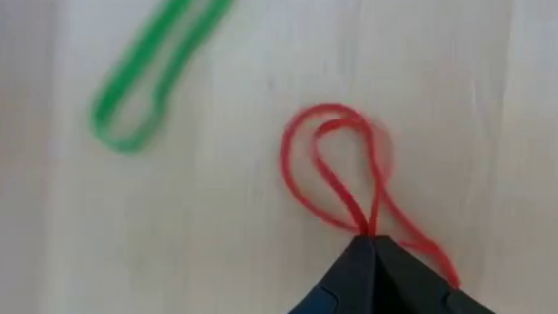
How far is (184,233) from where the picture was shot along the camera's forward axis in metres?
0.12

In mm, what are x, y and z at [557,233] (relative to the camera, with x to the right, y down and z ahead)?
(83, 23, 108)

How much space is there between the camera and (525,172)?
0.11 m

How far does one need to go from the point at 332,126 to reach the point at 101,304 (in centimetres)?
9.0

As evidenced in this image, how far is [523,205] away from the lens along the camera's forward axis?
0.361 feet

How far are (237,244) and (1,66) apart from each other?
0.09 m

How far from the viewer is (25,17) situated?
5.19 inches

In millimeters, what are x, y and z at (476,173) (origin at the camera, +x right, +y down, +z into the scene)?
(59, 5, 112)

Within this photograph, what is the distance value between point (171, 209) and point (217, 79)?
0.04m

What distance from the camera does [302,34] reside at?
0.12 meters

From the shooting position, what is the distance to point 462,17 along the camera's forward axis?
115 millimetres

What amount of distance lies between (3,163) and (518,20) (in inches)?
6.36

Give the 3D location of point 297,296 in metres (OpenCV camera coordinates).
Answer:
(0.006, 0.042, 0.118)

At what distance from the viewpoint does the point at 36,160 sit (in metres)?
0.13

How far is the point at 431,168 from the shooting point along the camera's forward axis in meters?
0.11

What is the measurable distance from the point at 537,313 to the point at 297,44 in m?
0.11

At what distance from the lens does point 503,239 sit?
0.362ft
